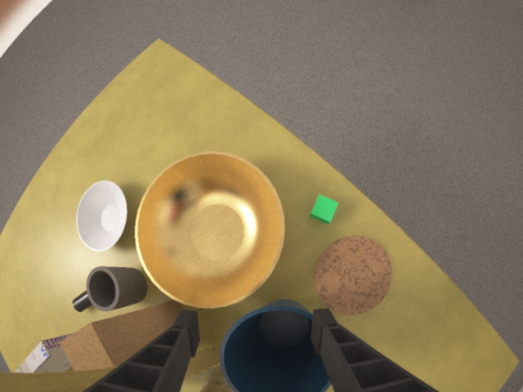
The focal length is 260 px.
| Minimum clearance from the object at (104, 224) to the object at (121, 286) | 25 mm |
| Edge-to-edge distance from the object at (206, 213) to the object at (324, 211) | 35 mm |
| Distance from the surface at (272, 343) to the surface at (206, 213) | 162 mm |
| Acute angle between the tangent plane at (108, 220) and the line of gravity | 90° |
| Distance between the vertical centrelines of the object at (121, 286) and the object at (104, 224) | 94 mm |
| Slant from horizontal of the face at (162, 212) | 53° |
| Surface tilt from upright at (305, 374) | 7° |
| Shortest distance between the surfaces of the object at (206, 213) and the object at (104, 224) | 36 mm |
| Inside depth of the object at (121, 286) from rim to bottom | 57 mm |
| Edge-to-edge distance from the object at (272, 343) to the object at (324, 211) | 86 mm |
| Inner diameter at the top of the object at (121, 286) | 39 mm |
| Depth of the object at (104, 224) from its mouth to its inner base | 23 mm |
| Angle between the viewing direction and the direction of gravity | 15° |
